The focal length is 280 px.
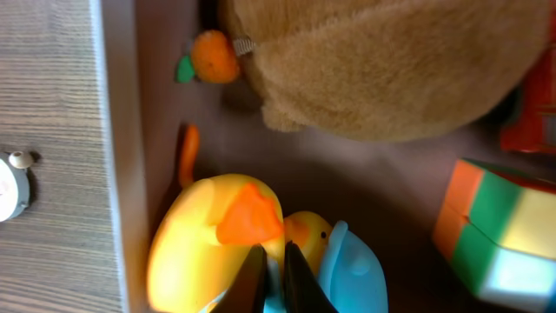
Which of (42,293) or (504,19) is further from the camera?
(42,293)

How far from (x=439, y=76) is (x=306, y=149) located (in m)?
0.09

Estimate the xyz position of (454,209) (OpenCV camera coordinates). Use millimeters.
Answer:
(88, 26, 141)

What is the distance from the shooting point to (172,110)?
0.11m

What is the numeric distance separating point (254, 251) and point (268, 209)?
0.72 inches

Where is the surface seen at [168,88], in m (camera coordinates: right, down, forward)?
(-0.042, -0.026, 0.106)

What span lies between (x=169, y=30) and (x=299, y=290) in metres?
0.10

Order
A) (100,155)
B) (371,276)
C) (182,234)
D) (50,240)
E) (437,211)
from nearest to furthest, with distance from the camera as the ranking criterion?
(182,234) → (371,276) → (437,211) → (100,155) → (50,240)

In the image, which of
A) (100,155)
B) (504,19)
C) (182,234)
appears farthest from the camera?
(100,155)

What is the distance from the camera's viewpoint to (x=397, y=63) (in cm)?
7.8

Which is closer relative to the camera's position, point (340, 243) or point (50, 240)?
point (340, 243)

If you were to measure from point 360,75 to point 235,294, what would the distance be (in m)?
0.07

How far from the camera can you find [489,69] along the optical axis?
8.1 cm

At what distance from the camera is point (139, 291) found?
99mm

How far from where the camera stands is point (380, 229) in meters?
0.17

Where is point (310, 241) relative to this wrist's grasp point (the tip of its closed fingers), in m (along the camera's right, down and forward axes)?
(0.015, 0.004, 0.030)

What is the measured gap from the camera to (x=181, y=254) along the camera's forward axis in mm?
96

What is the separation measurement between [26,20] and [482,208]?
27.5 cm

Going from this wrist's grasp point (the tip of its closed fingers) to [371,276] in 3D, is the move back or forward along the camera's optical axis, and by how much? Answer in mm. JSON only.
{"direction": "forward", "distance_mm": 25}

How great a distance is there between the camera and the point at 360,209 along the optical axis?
0.539ft

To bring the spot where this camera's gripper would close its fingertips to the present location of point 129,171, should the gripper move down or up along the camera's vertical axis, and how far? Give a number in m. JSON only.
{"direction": "up", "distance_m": 0.029}

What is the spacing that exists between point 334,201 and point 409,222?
0.04m

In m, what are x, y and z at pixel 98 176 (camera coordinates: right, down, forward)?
(-0.123, 0.013, 0.191)

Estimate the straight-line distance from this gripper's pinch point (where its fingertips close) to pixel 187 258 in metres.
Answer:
0.03

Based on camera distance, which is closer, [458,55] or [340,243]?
[458,55]

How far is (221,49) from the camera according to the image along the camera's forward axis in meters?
0.11

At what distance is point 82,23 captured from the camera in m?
0.17
